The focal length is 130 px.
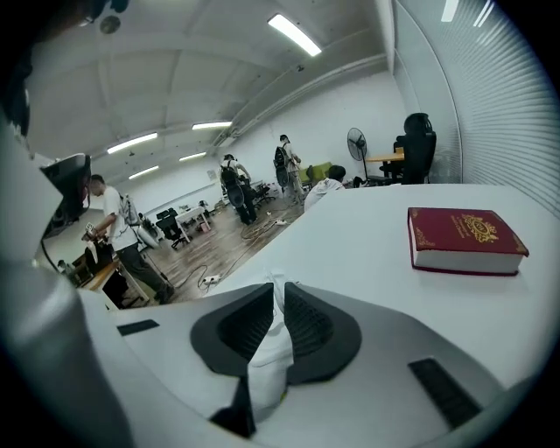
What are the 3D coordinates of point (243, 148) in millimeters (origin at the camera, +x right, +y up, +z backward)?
(-1584, 3132, -5283)

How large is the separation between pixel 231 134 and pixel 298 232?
5.635m

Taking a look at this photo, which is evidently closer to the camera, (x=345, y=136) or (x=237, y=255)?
(x=237, y=255)

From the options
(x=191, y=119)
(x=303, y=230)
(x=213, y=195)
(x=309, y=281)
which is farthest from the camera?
(x=213, y=195)

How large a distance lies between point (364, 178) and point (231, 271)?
3.764 m

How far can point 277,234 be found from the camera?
224.9 centimetres

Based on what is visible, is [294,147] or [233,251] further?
[294,147]

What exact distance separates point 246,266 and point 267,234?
204.3 centimetres

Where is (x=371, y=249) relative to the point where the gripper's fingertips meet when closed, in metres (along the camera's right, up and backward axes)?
(0.202, -0.011, -0.141)

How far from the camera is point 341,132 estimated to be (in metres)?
2.905

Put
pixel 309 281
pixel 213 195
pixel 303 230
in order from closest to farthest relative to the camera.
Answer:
pixel 309 281
pixel 303 230
pixel 213 195

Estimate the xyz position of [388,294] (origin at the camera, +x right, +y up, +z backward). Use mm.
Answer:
(164, -113, -152)

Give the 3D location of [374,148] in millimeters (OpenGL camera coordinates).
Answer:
(2325, 1756, -2609)

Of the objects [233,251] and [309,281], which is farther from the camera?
[233,251]

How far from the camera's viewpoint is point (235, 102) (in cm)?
343.8

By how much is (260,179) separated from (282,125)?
245.0 cm

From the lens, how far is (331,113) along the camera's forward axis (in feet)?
9.104

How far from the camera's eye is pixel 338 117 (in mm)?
2740

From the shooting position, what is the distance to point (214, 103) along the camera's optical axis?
3.058 meters

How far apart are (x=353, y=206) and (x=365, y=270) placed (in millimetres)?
307

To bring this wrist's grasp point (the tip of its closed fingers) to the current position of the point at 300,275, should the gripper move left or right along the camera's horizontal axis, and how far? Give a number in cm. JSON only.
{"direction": "right", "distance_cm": 4.8}

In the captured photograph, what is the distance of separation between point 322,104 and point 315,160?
159.7 centimetres

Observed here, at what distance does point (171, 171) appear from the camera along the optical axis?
5295 mm

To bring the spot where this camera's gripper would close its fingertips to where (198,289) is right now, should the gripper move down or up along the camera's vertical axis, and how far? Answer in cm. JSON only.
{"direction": "down", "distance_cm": 87.9}

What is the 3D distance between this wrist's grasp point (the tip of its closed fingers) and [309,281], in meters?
0.154

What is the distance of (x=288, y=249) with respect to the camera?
34.5 centimetres

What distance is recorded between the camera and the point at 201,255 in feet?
7.784
